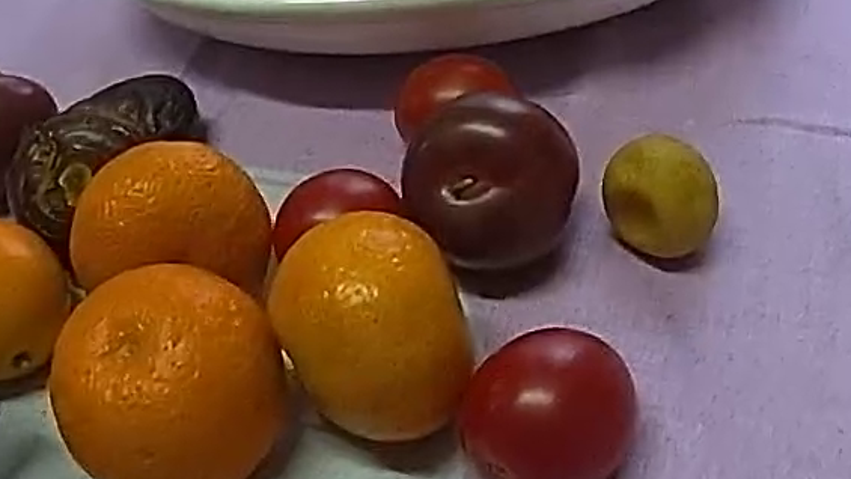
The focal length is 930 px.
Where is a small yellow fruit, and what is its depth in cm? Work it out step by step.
Location: (655, 196)
Opposite edges: (660, 134), (660, 265)
Span in pixels = 265 - 134 = 131 px
Actual span ≈ 2.9 cm
Depth = focal length · actual span / span in pixels = 930 · 2.9 / 131 = 20.6 cm
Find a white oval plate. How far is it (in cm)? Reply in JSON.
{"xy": [434, 18], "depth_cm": 23.1}
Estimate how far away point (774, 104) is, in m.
0.231
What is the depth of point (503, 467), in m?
0.154
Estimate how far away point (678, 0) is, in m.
0.271
